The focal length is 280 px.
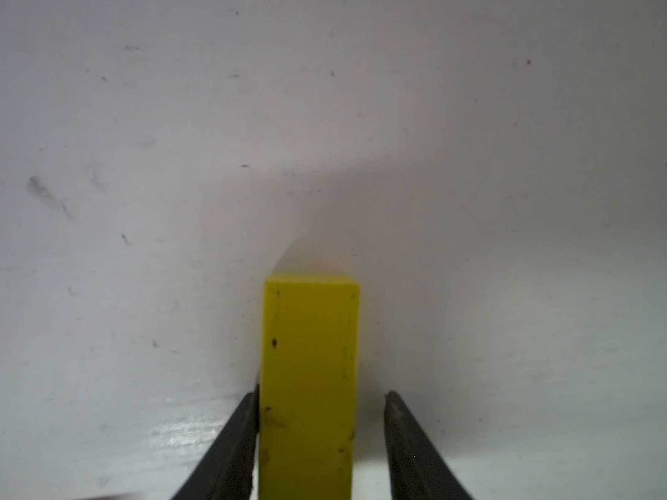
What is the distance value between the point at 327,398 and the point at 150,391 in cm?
6.0

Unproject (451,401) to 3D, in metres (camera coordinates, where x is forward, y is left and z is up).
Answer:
(0.100, -0.040, -0.049)

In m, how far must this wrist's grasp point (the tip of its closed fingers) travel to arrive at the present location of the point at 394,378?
0.03

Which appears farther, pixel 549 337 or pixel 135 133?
pixel 549 337

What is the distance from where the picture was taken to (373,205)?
0.09 meters

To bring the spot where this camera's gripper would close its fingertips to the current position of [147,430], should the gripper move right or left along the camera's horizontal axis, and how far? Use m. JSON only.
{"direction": "left", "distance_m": 0.055}

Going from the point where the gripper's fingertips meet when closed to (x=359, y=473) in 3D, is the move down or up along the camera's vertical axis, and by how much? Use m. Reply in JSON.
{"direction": "down", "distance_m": 0.022}

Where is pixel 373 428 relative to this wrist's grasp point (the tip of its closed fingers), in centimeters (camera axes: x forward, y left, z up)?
(0.3, -1.9, -0.7)

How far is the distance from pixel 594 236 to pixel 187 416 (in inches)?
5.75

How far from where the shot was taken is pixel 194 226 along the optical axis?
8.5 centimetres

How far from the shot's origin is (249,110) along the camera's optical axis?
0.08 meters

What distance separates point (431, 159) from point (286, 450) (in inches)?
3.49

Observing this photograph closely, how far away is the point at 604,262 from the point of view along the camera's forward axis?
0.10 m

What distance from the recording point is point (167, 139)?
81 millimetres

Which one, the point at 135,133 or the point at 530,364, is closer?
the point at 135,133

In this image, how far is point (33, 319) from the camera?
0.08 meters

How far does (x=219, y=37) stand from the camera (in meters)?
0.08

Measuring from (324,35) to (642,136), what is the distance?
4.25 inches

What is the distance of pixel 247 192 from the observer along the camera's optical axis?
86 mm

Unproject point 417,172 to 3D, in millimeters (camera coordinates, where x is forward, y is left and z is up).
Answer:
(92, -27, 23)

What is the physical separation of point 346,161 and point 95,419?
11.1 centimetres

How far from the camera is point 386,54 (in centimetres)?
8.8

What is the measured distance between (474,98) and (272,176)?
2.68 inches

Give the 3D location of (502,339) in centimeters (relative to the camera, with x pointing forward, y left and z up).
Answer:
(9.9, -5.7, -2.8)
